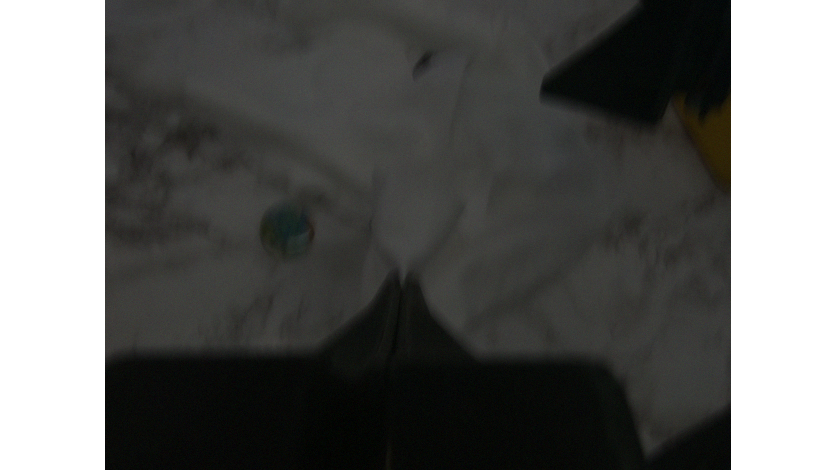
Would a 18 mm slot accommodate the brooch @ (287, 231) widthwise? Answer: No.
